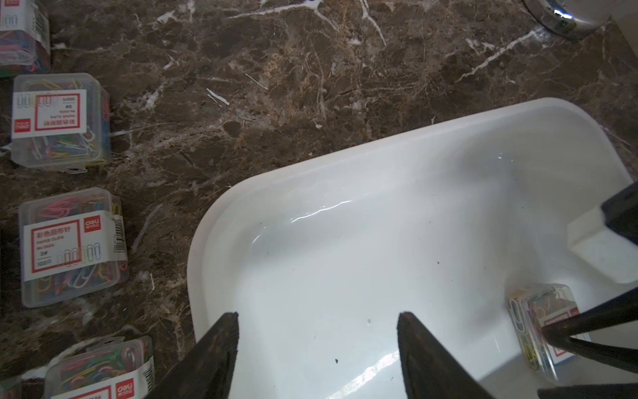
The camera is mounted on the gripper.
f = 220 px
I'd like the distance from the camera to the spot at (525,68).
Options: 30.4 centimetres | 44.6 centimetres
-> 30.4 centimetres
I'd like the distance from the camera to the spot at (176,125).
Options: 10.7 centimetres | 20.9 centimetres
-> 20.9 centimetres
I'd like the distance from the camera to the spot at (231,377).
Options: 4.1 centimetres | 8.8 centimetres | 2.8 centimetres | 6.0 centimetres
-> 8.8 centimetres
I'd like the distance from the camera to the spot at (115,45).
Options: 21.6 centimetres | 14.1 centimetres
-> 21.6 centimetres
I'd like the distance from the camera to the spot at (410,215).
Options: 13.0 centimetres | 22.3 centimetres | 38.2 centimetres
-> 22.3 centimetres
